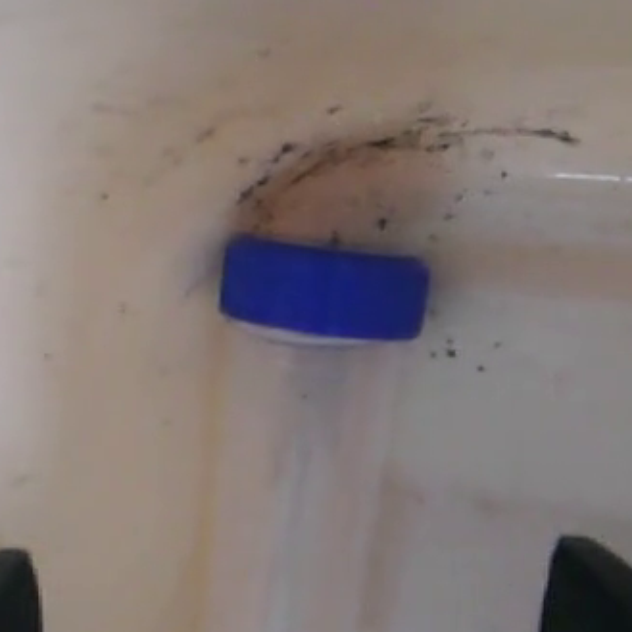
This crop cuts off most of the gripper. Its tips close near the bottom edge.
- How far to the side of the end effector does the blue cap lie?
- 0.6 cm to the right
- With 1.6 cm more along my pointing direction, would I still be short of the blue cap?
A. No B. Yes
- B. Yes
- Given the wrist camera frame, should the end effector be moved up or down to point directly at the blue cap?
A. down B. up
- B. up
